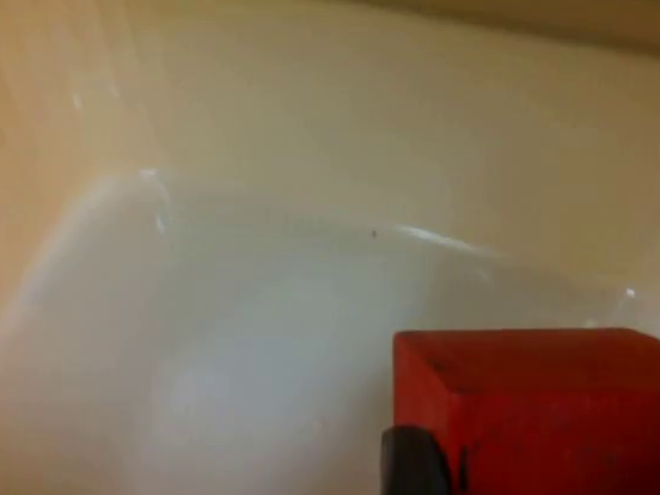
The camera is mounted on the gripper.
**Check whether the box @ (228, 335) lies at a greater depth than the block @ (550, 434). Return a boolean.**
True

**How far back from the lens is pixel (185, 360)? Give it in cm.**
29.8 centimetres

**I want to know how far pixel (280, 321) is from the camera. Give it in cm.**
30.9 centimetres

**what depth is pixel (12, 356) at
Give it in cm.**
29.6 centimetres

**What depth does the camera see pixel (52, 244) at? Give it in cm.**
32.7 centimetres

**Measure the box @ (228, 335) to the block @ (550, 434), straight line. Give it in cm.**
21.2 centimetres

